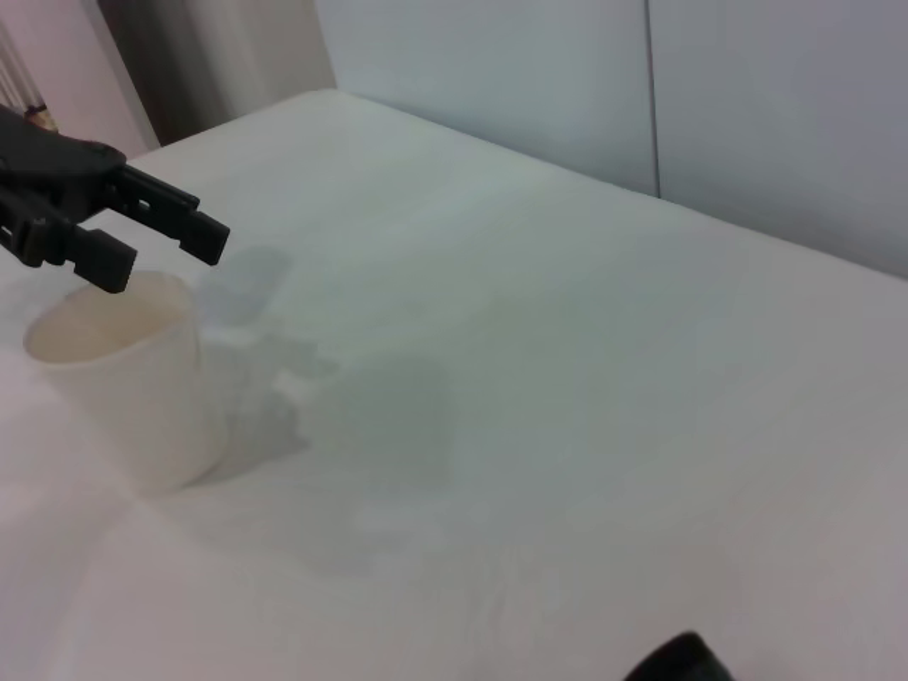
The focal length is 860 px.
(1) depth from camera for the cup seen at (121, 355)
Use cm. Digits only.
Solution: 35.0
(2) How long is the cup seen at (121, 355), measured along its longest visible side (cm)? Digits only.
Solution: 9.9
